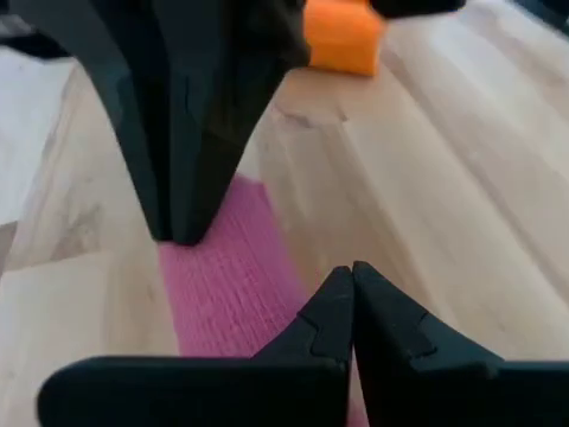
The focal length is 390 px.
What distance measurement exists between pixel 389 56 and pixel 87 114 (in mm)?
212

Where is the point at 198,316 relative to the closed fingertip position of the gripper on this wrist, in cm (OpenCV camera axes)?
(-4.3, 0.8, 0.0)

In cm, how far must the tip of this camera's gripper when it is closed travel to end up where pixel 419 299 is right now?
5.5

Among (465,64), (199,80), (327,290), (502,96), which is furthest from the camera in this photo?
(465,64)

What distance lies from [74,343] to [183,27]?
123 mm

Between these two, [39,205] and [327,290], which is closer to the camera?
[327,290]

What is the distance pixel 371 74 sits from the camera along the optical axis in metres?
0.257

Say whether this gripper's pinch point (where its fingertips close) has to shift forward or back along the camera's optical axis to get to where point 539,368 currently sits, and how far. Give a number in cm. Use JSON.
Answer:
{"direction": "back", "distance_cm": 7.6}

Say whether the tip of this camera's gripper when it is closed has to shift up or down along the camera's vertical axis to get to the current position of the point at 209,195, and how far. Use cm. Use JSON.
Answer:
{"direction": "up", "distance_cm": 2.6}

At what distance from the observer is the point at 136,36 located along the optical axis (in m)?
0.121

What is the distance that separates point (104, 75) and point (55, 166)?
0.435 feet

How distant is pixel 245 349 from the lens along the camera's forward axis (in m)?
0.099

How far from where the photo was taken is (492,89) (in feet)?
0.779

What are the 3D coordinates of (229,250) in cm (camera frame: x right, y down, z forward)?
(-1.7, 1.2, 12.2)

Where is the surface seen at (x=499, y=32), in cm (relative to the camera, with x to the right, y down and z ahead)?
(16.9, -14.2, 28.7)

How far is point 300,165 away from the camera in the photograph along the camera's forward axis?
208 millimetres

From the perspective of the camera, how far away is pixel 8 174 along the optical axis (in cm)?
22.8

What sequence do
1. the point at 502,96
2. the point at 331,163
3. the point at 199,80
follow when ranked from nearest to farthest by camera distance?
the point at 199,80 < the point at 331,163 < the point at 502,96

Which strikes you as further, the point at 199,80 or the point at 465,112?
the point at 465,112

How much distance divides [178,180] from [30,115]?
20.7cm

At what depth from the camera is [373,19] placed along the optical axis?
24.6cm

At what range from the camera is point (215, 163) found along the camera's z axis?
0.123 meters

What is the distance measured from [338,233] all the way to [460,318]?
6.3 centimetres

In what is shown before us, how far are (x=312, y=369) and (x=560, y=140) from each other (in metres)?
0.231

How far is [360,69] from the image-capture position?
0.256 meters

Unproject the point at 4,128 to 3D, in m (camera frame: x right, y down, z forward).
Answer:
(-0.177, -0.054, 0.259)

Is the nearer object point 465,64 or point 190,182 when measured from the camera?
point 190,182
